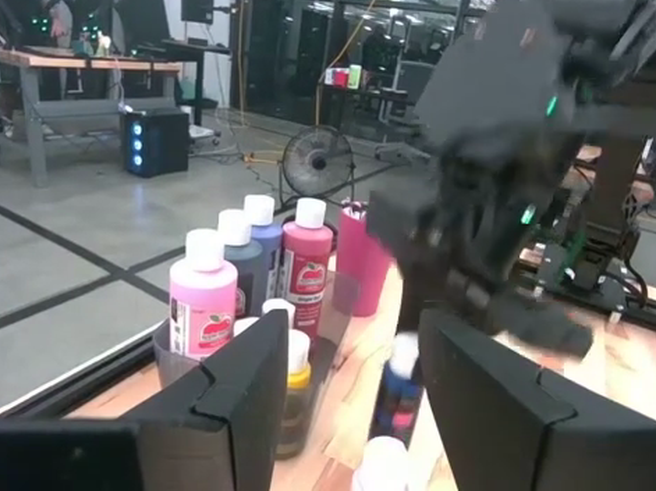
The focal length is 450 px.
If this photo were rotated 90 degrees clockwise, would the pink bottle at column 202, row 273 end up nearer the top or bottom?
Top.
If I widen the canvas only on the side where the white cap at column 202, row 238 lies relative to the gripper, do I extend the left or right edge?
Left.
